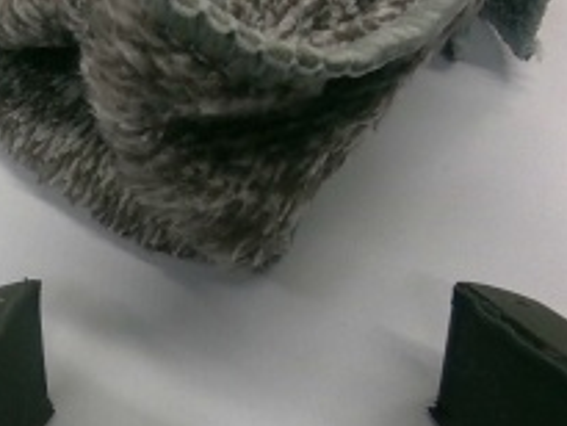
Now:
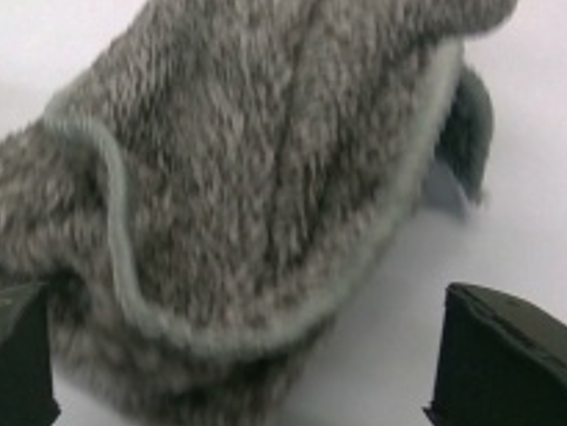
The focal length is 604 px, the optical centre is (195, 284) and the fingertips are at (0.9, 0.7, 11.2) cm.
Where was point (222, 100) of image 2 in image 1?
out of view
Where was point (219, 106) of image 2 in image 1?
out of view
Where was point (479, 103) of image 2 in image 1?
out of view
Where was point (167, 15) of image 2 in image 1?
out of view
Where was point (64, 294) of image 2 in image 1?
[48, 91]
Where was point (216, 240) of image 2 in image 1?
out of view
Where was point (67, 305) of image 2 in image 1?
[50, 102]
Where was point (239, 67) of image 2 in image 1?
out of view
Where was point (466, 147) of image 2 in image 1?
out of view
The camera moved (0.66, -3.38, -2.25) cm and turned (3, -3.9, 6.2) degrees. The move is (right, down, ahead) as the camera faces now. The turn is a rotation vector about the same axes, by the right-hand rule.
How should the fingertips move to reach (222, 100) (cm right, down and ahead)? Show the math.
In image 1: out of view, so can't triangulate
Estimated depth ≈ 11.9 cm
Right of the camera = (x - centre x) * depth / focal length = (222 - 195) * 11.9 / 604 = 0.5 cm
Down from the camera = (y - centre y) * depth / focal length = (100 - 284) * 11.9 / 604 = -3.6 cm
Offset = (right, down, depth) - fingertips = (0.5, -3.6, 11.9) - (0.9, 0.7, 11.2) = (-0.4, -4.3, 0.7) cm
Would the fingertips close on that exact spot? no
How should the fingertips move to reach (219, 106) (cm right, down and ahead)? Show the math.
In image 1: out of view, so can't triangulate
Estimated depth ≈ 11.9 cm
Right of the camera = (x - centre x) * depth / focal length = (219 - 195) * 11.9 / 604 = 0.5 cm
Down from the camera = (y - centre y) * depth / focal length = (106 - 284) * 11.9 / 604 = -3.5 cm
Offset = (right, down, depth) - fingertips = (0.5, -3.5, 11.9) - (0.9, 0.7, 11.2) = (-0.4, -4.2, 0.7) cm
Would the fingertips close on that exact spot? no
